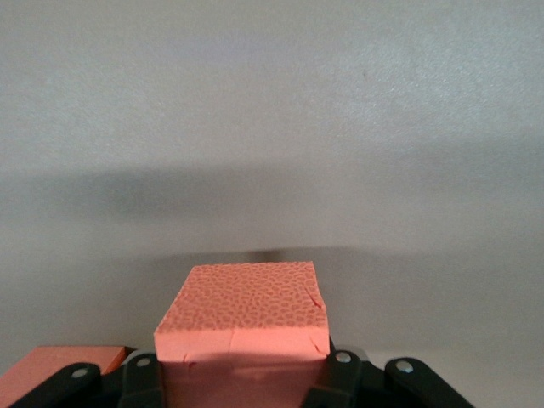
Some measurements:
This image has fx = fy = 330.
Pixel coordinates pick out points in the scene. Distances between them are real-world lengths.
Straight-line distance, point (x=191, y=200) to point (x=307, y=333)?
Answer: 11 centimetres
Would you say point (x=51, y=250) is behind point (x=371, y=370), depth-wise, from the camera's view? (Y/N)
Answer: Y
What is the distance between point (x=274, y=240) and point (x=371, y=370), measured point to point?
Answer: 10 centimetres
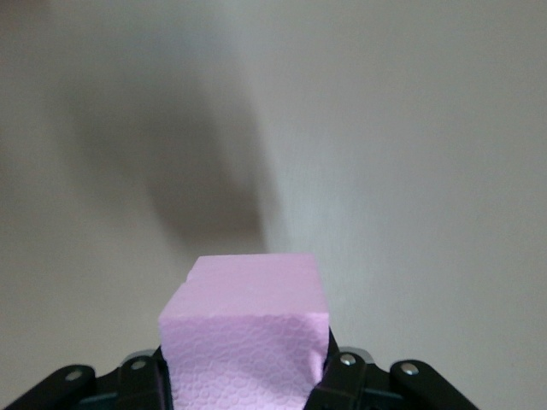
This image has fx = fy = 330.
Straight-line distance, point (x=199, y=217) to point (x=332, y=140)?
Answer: 12 centimetres
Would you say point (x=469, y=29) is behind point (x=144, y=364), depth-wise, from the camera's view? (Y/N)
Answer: Y
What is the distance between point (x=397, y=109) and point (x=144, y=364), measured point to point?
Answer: 24 centimetres
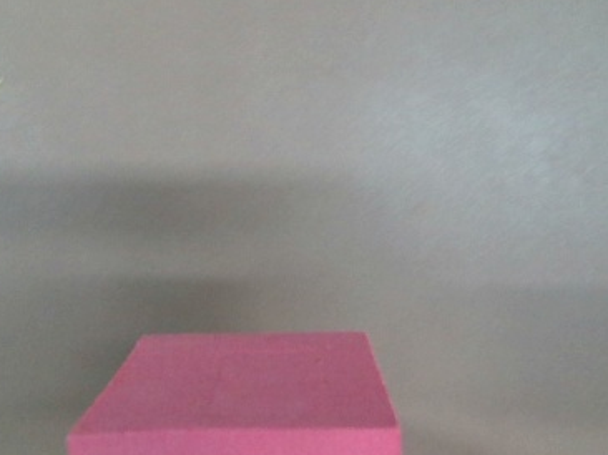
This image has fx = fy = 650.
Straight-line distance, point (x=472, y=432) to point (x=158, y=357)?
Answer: 22 centimetres
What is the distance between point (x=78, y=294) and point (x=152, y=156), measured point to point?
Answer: 8 centimetres
